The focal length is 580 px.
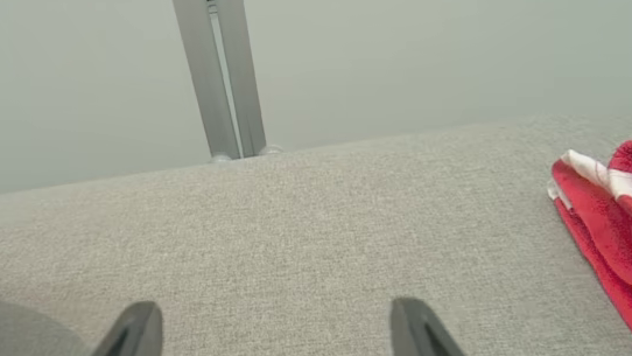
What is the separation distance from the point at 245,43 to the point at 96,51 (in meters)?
0.175

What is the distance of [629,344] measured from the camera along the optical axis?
0.767ft

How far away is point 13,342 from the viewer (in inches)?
10.32

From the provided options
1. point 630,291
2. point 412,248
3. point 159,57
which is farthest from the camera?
point 159,57

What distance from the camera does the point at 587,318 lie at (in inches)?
9.77

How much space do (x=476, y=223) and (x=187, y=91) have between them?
479mm

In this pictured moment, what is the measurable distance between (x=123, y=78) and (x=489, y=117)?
449 millimetres

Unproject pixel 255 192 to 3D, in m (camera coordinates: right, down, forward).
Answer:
(-0.040, 0.010, 0.385)

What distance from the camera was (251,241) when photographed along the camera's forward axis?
323 mm

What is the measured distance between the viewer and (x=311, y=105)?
28.99 inches

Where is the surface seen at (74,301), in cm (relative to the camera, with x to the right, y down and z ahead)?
(-12.7, 6.4, 28.7)

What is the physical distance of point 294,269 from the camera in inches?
11.58

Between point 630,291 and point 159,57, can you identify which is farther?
point 159,57

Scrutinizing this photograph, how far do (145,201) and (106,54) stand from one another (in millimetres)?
355

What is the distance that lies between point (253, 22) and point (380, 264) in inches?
18.25

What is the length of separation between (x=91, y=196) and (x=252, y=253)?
17.1 centimetres

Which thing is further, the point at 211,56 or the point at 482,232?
the point at 211,56

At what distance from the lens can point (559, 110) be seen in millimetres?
755

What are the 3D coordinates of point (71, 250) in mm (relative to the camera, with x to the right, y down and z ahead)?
(-148, 43, 335)

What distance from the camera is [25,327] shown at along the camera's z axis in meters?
0.272

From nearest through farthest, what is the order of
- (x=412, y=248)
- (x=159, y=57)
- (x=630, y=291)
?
(x=630, y=291)
(x=412, y=248)
(x=159, y=57)

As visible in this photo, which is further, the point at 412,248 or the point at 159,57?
the point at 159,57

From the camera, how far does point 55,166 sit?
2.422 ft
